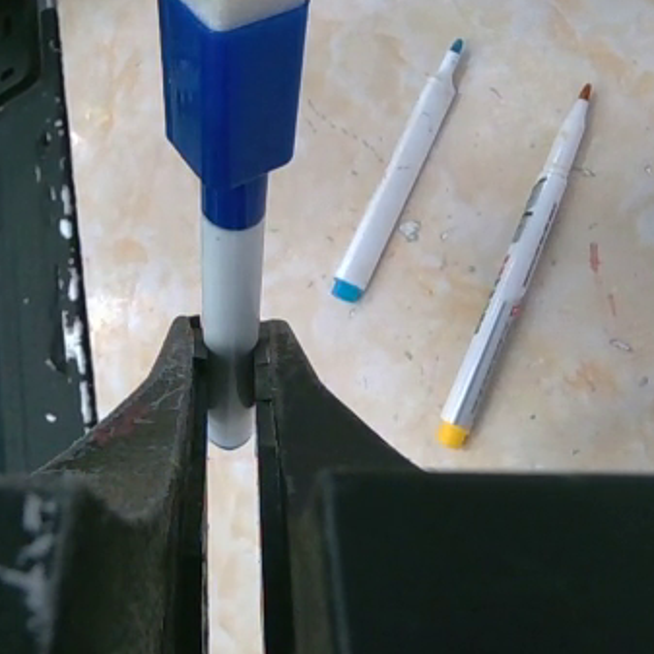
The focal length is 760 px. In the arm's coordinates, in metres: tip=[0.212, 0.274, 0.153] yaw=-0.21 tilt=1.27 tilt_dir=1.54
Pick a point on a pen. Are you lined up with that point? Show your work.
Pen: at (503, 309)
Going straight down, the gripper lands at: (443, 406)
Gap right in the image ≈ 0.024 m
Gap up in the image ≈ 0.031 m
Image right, in the arm's axes = (cos(yaw), sin(yaw)) = (cos(-0.21), sin(-0.21)) = (0.978, -0.208)
Image up, in the arm's axes = (-sin(yaw), cos(yaw)) = (0.208, 0.978)
Move = gap right × image right + gap up × image up = 0.024 × (0.978, -0.208) + 0.031 × (0.208, 0.978) = (0.030, 0.025) m
Goal = tip + move = (0.212, 0.274) + (0.030, 0.025) = (0.242, 0.299) m
Length of the move = √(0.030² + 0.025²) = 0.039 m
Lined up (within 0.02 m)? 0.039 ≥ 0.02, so no
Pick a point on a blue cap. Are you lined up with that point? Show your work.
Blue cap: at (231, 82)
Going straight down, the gripper lands at: (443, 406)
Gap right in the image ≈ 0.039 m (measured in the arm's xy plane; from this camera angle, the point appears left of the landing spot)
Gap up in the image ≈ 0.009 m
Image right, in the arm's axes = (cos(yaw), sin(yaw)) = (cos(-0.21), sin(-0.21)) = (0.978, -0.208)
Image up, in the arm's axes = (-sin(yaw), cos(yaw)) = (0.208, 0.978)
Move = gap right × image right + gap up × image up = 0.039 × (0.978, -0.208) + 0.009 × (0.208, 0.978) = (0.040, 0.001) m
Goal = tip + move = (0.212, 0.274) + (0.040, 0.001) = (0.252, 0.275) m
Length of the move = √(0.040² + 0.001²) = 0.040 m
Lined up (within 0.02 m)? 0.040 ≥ 0.02, so no
